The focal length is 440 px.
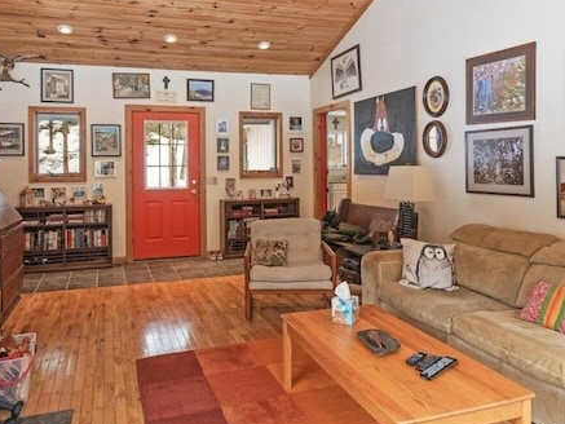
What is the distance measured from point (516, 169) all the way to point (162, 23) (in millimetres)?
3830

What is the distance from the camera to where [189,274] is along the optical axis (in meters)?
5.36

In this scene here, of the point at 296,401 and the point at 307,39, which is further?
the point at 307,39

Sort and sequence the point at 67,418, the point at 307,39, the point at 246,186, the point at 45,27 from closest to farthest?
the point at 67,418 → the point at 45,27 → the point at 307,39 → the point at 246,186

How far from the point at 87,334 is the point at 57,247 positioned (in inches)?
95.6

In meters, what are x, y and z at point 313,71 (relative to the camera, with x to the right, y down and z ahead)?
(0.46, -2.09, 6.46)

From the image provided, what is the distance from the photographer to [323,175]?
22.0 feet

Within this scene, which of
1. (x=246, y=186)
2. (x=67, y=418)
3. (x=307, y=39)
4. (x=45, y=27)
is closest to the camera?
(x=67, y=418)

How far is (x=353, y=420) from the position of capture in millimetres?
2354

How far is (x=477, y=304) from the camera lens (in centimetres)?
298

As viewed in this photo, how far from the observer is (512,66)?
3.34 meters

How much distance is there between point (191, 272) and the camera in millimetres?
5497

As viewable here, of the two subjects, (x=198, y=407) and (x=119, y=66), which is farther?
(x=119, y=66)

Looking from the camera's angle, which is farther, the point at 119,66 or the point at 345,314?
the point at 119,66

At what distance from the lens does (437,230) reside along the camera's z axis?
4.28 meters

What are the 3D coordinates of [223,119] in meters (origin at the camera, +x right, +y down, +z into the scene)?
(-0.87, -1.35, 6.29)

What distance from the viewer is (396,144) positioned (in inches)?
188

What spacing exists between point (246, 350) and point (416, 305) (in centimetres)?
119

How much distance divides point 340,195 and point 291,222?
339 centimetres

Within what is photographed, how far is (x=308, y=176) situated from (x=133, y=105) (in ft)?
9.04

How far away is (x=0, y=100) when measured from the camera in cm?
526

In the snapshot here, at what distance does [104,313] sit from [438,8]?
160 inches

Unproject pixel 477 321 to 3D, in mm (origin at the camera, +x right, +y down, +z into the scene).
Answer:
(1091, 604, 2632)
